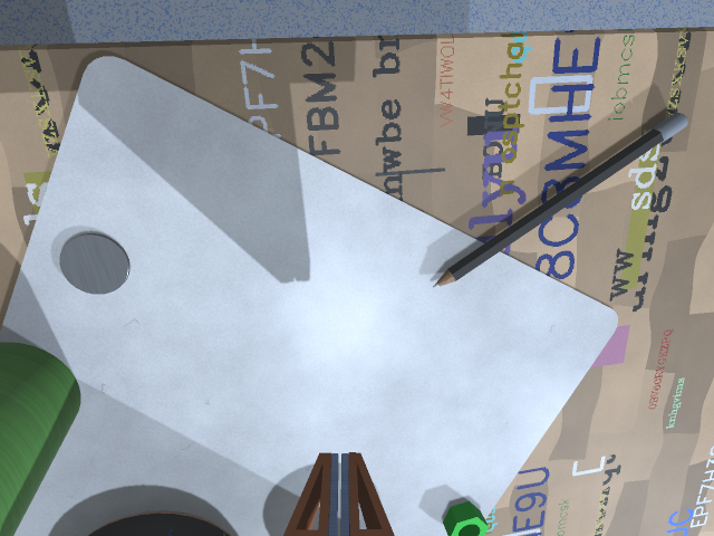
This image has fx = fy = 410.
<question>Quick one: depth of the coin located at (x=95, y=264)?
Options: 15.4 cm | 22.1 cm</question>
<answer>15.4 cm</answer>
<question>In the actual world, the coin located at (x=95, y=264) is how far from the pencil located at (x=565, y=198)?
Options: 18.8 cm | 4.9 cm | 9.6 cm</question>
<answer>18.8 cm</answer>
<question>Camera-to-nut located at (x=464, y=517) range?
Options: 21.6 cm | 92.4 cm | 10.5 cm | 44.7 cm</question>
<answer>21.6 cm</answer>
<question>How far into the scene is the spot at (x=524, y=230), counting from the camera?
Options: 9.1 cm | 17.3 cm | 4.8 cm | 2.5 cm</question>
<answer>17.3 cm</answer>
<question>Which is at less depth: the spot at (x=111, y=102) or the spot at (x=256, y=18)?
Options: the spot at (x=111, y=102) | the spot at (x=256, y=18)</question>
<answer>the spot at (x=111, y=102)</answer>
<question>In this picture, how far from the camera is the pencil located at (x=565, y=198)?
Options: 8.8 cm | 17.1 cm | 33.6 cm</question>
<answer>17.1 cm</answer>
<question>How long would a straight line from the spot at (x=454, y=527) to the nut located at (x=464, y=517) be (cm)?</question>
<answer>0.7 cm</answer>
